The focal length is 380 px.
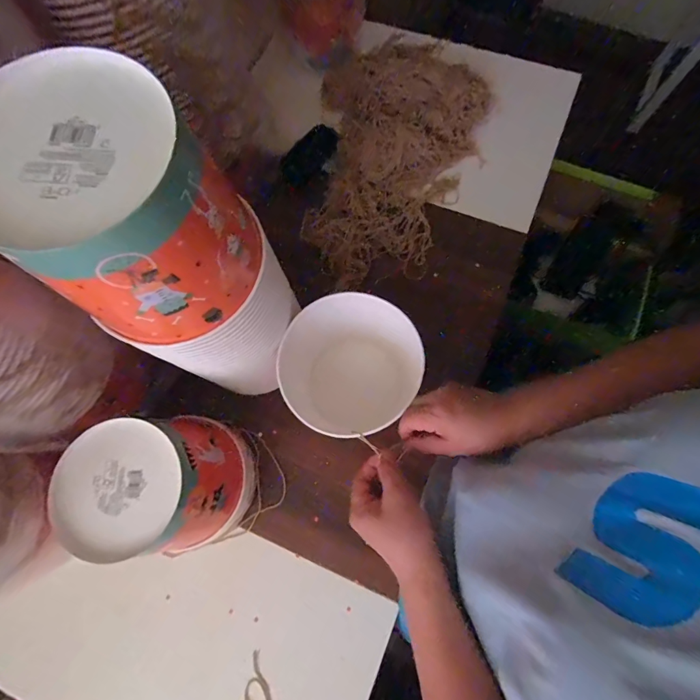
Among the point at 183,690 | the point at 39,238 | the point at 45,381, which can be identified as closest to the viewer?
the point at 39,238

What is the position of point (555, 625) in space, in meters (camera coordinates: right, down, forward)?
(0.110, 0.148, 0.206)

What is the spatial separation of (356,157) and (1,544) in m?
0.641

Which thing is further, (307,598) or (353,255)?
(353,255)

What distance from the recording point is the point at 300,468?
53.2cm

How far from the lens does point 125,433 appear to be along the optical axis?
1.257 feet

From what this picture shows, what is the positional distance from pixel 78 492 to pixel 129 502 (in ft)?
0.170

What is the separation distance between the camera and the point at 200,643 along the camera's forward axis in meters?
0.482

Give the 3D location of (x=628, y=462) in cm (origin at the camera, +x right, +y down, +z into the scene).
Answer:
(16.5, 6.7, 22.7)

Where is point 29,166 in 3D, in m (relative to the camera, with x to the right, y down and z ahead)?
(-0.181, -0.103, 0.217)

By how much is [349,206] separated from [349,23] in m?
0.307

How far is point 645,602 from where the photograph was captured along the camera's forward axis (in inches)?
7.23

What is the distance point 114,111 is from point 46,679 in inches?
24.51

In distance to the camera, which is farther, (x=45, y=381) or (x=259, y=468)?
(x=259, y=468)

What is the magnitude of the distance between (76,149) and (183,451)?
271 mm

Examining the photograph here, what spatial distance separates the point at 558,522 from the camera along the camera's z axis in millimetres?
247

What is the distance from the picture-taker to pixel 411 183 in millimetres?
622

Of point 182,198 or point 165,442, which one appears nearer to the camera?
point 182,198

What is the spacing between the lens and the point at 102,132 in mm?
221

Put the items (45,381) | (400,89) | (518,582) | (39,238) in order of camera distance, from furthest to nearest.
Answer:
(400,89) > (45,381) > (518,582) > (39,238)

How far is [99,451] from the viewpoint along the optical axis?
1.265 feet

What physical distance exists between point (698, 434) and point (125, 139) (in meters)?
0.352

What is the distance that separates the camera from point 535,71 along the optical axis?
28.49 inches
